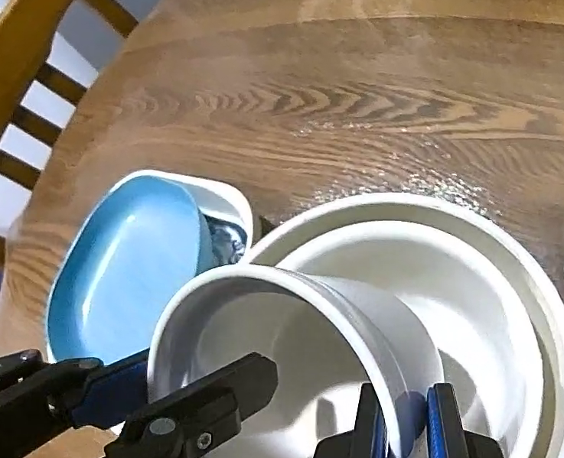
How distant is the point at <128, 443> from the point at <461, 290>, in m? That's roughly 0.110 m.
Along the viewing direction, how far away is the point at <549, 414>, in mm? Roughly 111 mm from the viewpoint.
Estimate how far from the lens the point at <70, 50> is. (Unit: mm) It's roughly 1695 mm from the lens.
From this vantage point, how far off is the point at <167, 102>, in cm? Around 38.1 cm.
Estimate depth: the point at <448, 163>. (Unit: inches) It's roughly 8.9 in from the lens.
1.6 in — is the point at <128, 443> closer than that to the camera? No.
